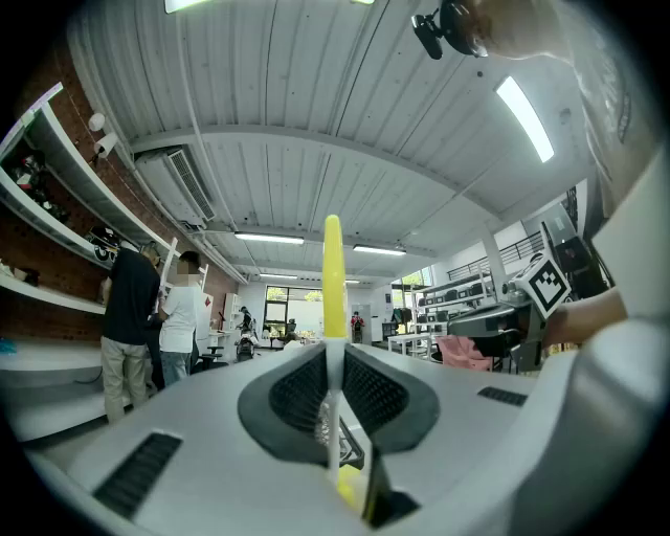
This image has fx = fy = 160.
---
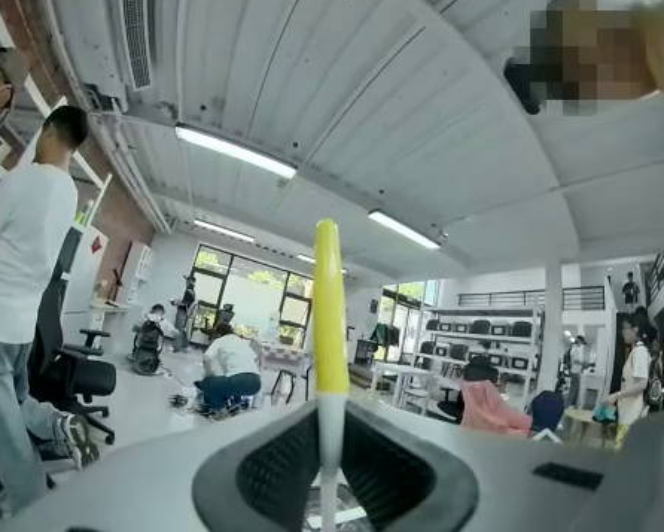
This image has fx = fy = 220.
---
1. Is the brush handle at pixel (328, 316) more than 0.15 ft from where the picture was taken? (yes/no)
Yes.
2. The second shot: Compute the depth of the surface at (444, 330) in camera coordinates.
About 11.2 ft.
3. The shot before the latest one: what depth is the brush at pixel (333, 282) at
0.3 ft.
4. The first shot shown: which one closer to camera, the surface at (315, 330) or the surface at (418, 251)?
I'd say the surface at (418, 251).
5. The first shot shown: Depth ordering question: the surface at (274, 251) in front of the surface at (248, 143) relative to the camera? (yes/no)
No.
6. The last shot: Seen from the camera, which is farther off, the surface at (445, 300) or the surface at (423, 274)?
The surface at (445, 300), I'd say.
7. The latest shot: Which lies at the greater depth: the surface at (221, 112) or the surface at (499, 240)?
the surface at (499, 240)
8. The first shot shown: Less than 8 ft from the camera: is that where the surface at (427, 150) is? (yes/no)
Yes.
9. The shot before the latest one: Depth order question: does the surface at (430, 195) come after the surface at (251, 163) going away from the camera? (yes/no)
Yes.
